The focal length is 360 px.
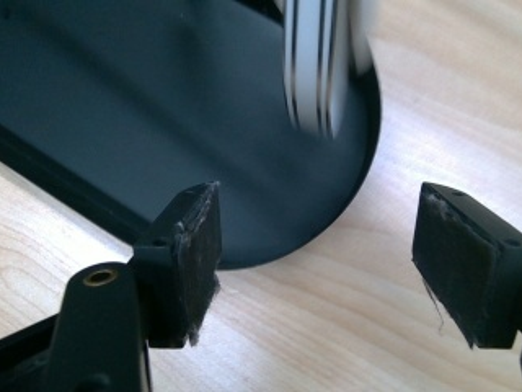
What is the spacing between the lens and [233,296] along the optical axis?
187 mm

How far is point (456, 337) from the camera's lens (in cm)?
17.1

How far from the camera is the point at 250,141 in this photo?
0.643 ft

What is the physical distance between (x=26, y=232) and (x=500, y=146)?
10.37 inches

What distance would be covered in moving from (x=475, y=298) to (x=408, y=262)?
112mm

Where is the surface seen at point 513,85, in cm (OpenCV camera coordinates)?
(14.1, -6.2, 18.6)

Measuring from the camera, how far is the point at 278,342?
7.11 inches

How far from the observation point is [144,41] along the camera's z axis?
21.1 centimetres

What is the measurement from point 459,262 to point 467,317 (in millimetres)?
12

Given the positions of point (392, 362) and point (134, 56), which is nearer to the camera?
point (392, 362)

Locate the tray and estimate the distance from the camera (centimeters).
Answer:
(108, 105), 20.9 centimeters

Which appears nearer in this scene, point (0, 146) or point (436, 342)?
point (436, 342)

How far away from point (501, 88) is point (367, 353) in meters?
0.161

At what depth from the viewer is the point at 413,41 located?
196mm

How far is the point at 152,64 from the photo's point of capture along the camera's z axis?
8.21 inches

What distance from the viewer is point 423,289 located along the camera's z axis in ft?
0.577

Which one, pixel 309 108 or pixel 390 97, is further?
pixel 390 97

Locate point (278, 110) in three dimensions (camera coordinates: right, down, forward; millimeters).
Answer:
(10, -47, 197)
